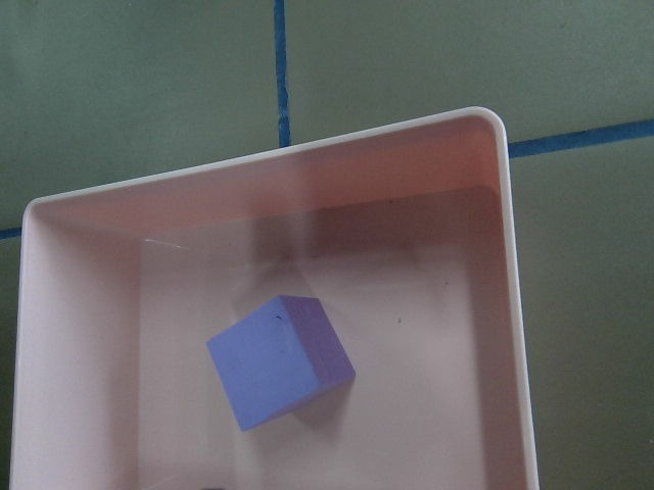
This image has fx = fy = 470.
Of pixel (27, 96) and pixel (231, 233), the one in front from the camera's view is pixel (231, 233).
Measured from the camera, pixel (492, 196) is 0.302m away.
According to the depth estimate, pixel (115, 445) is 0.380m from the camera.
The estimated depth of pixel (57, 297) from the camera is 0.352m.
